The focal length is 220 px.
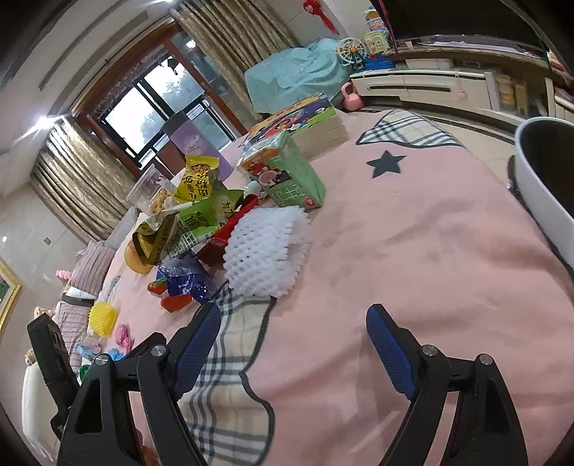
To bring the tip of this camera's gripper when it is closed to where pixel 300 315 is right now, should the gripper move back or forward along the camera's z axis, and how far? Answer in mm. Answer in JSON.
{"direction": "forward", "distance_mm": 31}

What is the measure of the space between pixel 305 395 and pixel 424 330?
0.273ft

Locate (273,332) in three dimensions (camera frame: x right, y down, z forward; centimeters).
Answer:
(-1.4, 6.6, 16.2)

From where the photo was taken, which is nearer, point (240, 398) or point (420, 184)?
point (240, 398)

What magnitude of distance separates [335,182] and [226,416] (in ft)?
0.830

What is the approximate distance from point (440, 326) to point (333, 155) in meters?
0.245

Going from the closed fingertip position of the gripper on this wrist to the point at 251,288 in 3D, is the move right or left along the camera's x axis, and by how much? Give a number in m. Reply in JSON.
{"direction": "left", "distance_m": 0.033}

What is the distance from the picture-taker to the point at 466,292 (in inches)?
3.94

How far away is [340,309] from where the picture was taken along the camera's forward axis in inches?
5.72

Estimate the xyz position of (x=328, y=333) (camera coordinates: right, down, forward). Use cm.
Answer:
(2.5, 5.8, 13.9)

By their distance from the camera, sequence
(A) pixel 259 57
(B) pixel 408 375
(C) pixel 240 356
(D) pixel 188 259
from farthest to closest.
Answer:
(A) pixel 259 57 → (D) pixel 188 259 → (C) pixel 240 356 → (B) pixel 408 375

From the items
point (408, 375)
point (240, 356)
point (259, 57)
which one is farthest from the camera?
point (259, 57)

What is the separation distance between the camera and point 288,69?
5.023 ft

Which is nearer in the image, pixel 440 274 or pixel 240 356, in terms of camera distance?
pixel 440 274

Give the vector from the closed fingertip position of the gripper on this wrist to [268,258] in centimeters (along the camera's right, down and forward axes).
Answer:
(-1.8, -2.8, 3.2)

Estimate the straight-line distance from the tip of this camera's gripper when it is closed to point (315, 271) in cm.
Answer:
5.5

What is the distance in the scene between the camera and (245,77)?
1.847 metres

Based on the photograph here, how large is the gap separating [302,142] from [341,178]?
0.337 ft

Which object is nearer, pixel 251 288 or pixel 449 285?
pixel 449 285

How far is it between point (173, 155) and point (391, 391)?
418.7 cm

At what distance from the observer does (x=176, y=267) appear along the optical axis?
21.3 centimetres

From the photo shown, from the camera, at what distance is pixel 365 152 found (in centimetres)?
24.2

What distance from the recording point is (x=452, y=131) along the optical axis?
2.768 feet

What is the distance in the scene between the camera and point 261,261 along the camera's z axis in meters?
0.163

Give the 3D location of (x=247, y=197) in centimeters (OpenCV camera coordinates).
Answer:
(-4.4, -4.8, 21.3)

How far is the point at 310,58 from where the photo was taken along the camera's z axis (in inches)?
55.70

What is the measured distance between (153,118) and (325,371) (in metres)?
4.260
